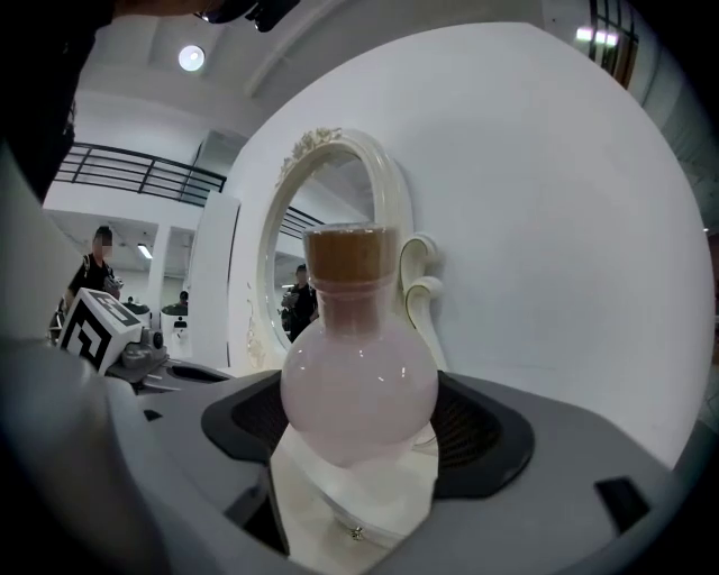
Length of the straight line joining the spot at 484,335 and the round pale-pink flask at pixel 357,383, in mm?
214 mm
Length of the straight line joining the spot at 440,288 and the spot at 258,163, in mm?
1412 mm
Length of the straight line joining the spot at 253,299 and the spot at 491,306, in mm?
628 mm
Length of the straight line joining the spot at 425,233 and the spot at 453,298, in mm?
108 mm
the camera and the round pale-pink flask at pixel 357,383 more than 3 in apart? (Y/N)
N
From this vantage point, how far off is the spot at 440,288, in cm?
21.9 cm
